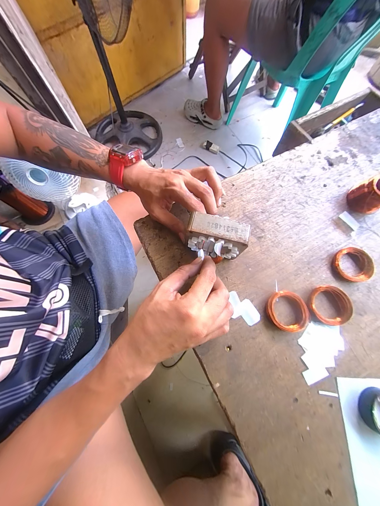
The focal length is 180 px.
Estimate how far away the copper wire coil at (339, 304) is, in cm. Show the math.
Edges: (308, 305), (352, 305)
True span ~ 6.1 cm
Span in pixels = 352 - 308 = 44 px
Distance = focal length * true span / span in pixels = 180 * 6.1 / 44 = 25.0 cm
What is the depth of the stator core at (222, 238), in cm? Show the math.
Edges: (187, 235), (250, 235)
True span ~ 8.2 cm
Span in pixels = 250 - 187 = 63 px
Distance = focal length * true span / span in pixels = 180 * 8.2 / 63 = 23.4 cm
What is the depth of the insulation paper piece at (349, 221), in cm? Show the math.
Edges: (340, 213), (357, 229)
True span ~ 3.7 cm
Span in pixels = sqrt((357 - 340)**2 + (229 - 213)**2) = 23 px
Distance = focal length * true span / span in pixels = 180 * 3.7 / 23 = 29.0 cm
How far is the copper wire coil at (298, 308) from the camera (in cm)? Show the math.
Edges: (265, 311), (308, 311)
True span ~ 5.8 cm
Span in pixels = 308 - 265 = 43 px
Distance = focal length * true span / span in pixels = 180 * 5.8 / 43 = 24.3 cm
